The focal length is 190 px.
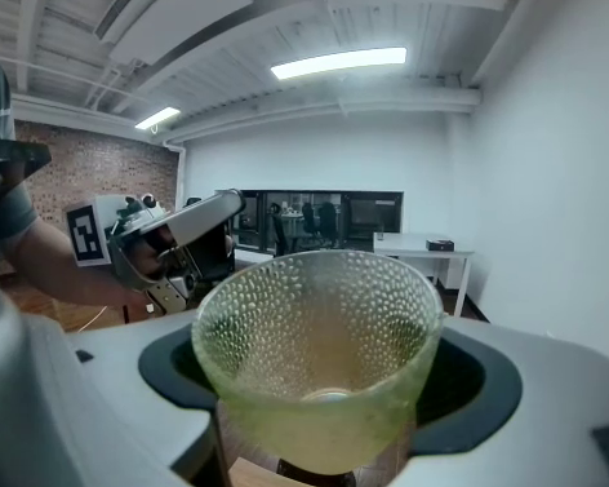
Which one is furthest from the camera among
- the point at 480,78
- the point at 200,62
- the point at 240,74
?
the point at 240,74

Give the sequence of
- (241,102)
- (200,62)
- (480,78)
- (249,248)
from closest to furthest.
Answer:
(480,78) → (200,62) → (241,102) → (249,248)

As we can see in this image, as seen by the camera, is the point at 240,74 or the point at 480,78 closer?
the point at 480,78

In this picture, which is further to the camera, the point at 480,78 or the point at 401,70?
the point at 401,70

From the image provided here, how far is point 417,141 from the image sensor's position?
2.096 m

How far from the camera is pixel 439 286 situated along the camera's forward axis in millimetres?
2252

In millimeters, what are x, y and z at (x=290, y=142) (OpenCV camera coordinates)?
(-233, -1575, 2819)

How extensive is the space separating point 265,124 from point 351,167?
168.2cm

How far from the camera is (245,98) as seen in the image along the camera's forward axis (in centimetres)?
254.6

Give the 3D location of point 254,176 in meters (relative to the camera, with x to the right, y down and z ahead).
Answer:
(-0.875, -1.142, 3.210)

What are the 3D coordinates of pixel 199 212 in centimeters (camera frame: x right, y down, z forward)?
(-10.3, -2.8, 17.9)

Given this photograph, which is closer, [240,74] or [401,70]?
[401,70]

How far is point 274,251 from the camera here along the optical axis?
3.723 metres

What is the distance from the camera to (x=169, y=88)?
199.3 centimetres

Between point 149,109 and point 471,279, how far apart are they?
5419 millimetres

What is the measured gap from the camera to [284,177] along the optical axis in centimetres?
300.6

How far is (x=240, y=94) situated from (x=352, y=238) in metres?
2.871

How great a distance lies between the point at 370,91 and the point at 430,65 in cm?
85.7

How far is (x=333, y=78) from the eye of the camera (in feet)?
6.456

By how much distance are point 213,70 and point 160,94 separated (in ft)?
3.679

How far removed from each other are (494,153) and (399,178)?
4.078ft

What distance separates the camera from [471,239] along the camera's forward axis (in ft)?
5.768

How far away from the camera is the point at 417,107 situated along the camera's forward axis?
1.577 meters
